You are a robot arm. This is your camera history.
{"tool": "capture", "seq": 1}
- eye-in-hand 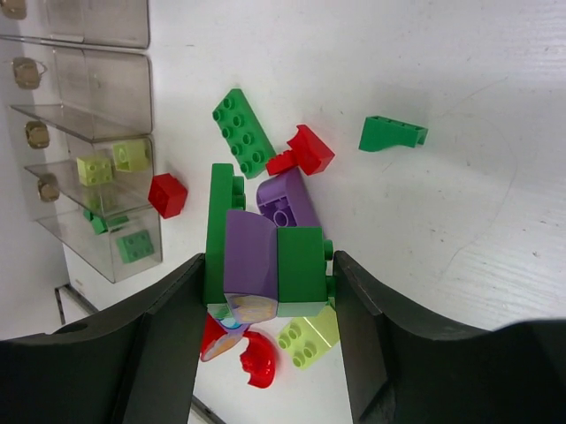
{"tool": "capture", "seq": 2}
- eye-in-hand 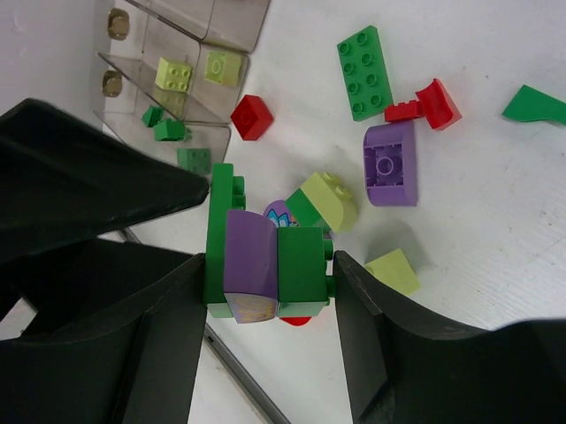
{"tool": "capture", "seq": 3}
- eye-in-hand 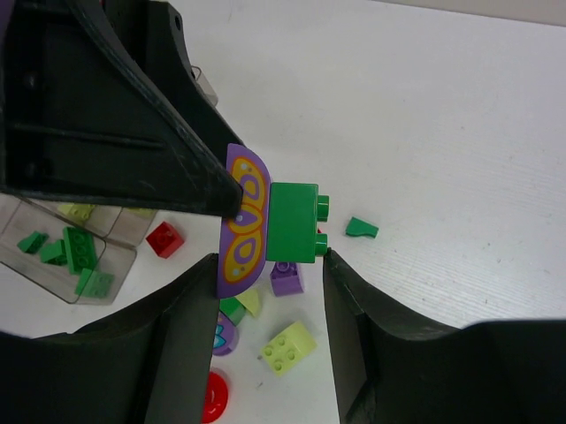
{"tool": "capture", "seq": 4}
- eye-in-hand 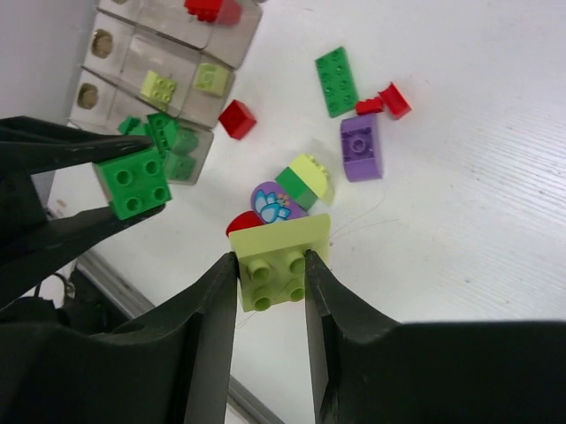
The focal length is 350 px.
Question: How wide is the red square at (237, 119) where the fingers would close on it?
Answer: Around 37 mm across.

